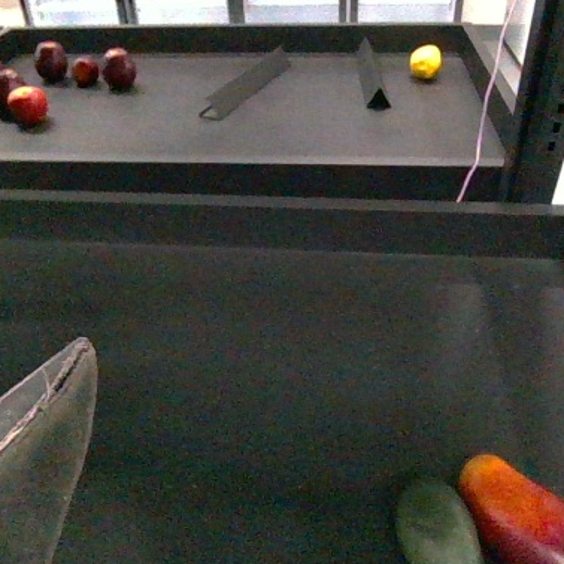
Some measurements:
how much to nudge the hand left or right for the green fruit @ (x=437, y=537)
A: left 9.9 cm
B: right 9.9 cm
B
What's the remaining forward stroke to the green fruit @ (x=437, y=537)?
A: 18.6 cm
B: 10.2 cm
C: 5.6 cm
A
Determine, in the wrist camera frame, whether the TCP must shift up or down to point straight at the green fruit @ (x=437, y=537).
A: down
B: up
A
